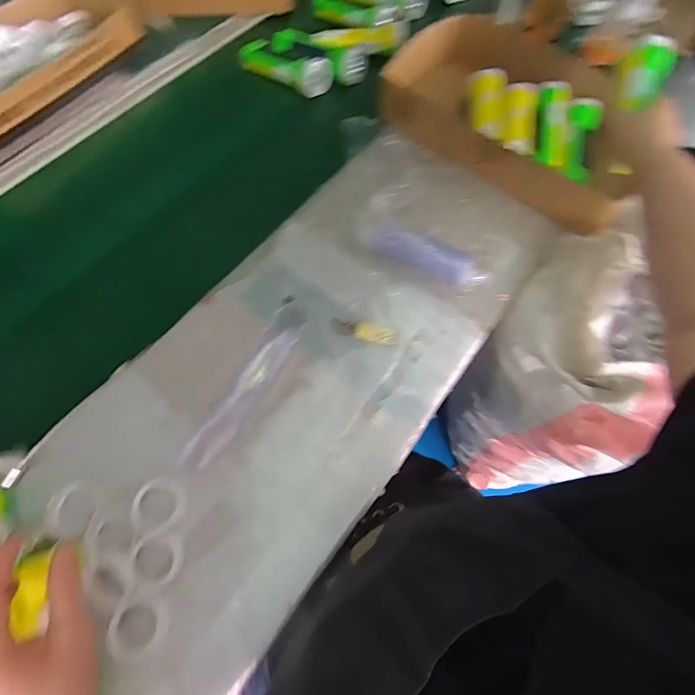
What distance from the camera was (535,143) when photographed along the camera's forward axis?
0.521 m

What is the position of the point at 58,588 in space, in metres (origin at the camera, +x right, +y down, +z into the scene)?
(-0.216, 0.180, 0.272)

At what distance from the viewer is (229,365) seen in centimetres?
46.4

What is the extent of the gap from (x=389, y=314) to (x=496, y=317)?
151 millimetres

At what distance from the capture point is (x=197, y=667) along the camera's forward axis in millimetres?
344

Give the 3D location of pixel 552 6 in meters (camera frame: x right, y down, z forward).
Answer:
(0.317, -0.528, 0.563)

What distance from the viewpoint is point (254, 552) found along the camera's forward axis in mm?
392

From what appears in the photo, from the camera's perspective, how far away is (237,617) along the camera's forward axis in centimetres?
36.7

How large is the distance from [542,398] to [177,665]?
0.518 meters

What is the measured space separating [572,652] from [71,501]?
46.1 cm

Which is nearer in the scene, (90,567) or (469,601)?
(469,601)

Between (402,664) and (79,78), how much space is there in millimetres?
844

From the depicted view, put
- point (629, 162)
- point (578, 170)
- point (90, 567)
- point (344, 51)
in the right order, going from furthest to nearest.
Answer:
point (344, 51) > point (578, 170) > point (629, 162) > point (90, 567)

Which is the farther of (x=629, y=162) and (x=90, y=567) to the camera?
(x=629, y=162)

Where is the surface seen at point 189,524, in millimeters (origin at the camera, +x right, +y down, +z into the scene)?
(-170, 191, 391)

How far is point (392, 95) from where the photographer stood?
0.541 m

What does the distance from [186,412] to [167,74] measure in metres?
0.607

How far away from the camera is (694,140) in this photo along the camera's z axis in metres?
0.847

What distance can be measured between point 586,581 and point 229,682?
0.340 metres

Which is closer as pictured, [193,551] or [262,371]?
[193,551]

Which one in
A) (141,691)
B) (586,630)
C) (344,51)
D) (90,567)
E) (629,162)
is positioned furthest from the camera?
(344,51)

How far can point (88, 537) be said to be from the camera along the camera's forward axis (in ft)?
1.222

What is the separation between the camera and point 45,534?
1.239ft
